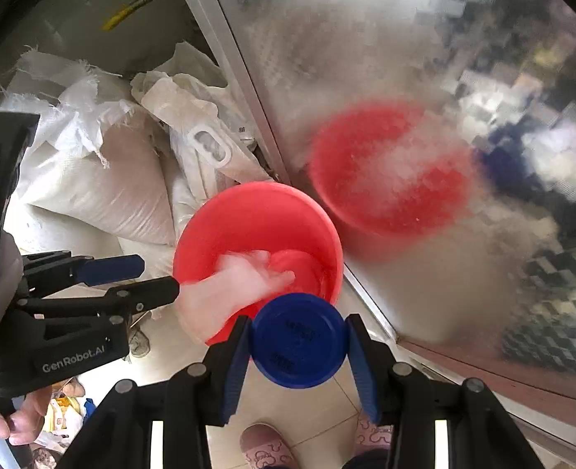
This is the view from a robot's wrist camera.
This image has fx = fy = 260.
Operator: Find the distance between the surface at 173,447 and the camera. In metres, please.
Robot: 0.039 metres
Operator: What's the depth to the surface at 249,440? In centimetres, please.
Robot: 40.6 centimetres
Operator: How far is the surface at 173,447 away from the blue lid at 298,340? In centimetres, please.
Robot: 7.2 centimetres
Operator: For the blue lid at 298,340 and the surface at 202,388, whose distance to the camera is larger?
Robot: the blue lid at 298,340
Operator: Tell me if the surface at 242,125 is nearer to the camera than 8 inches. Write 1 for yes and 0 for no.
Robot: 0
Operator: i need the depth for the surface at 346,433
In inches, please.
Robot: 17.0 inches
